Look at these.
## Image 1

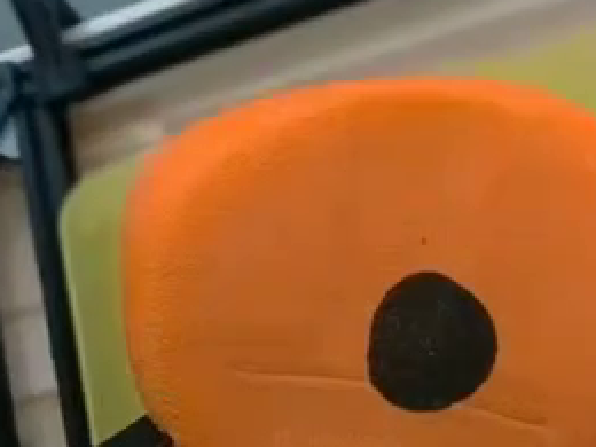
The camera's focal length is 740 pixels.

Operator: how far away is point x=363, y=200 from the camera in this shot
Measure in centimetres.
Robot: 9
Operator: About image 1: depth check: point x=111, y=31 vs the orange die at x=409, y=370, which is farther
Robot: point x=111, y=31
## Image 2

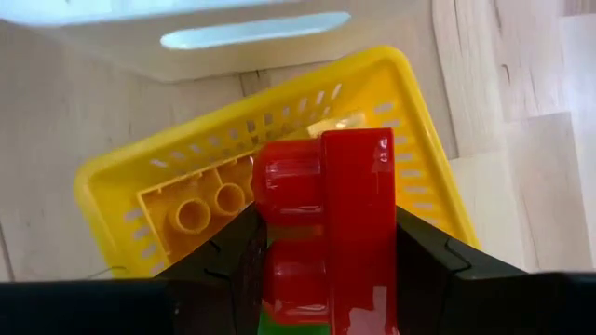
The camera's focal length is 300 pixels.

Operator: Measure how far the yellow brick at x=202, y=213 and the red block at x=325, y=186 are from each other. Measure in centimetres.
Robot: 5
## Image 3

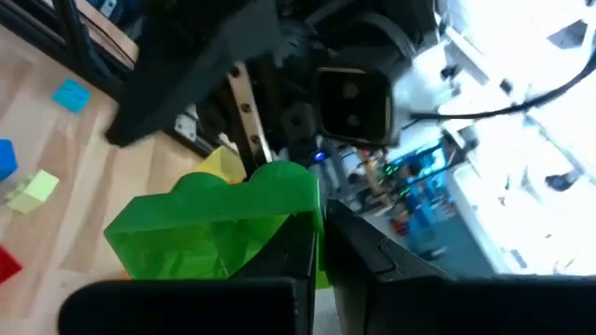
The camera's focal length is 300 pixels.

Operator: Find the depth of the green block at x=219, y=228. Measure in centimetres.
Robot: 9
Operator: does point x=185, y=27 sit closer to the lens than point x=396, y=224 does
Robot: Yes
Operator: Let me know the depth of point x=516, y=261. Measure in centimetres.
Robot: 388
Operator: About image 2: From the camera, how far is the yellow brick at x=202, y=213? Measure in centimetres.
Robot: 11
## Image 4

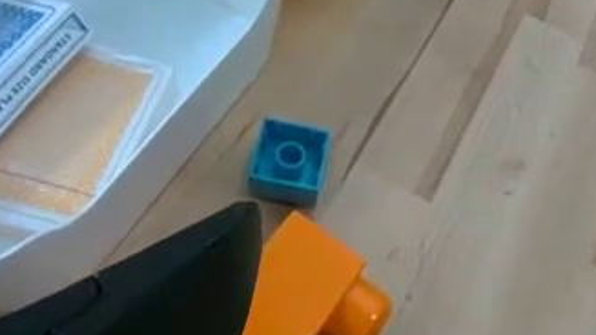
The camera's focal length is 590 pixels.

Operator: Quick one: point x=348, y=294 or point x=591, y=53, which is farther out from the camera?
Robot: point x=591, y=53
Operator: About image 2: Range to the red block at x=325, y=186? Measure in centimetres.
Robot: 8
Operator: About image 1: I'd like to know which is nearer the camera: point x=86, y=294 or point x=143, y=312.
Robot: point x=143, y=312
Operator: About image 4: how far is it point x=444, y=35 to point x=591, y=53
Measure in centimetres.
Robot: 10
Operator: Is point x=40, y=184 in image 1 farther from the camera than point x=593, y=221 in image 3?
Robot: No
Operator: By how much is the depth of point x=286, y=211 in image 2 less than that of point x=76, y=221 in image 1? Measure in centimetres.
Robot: 22
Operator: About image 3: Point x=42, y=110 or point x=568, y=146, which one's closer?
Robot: point x=42, y=110
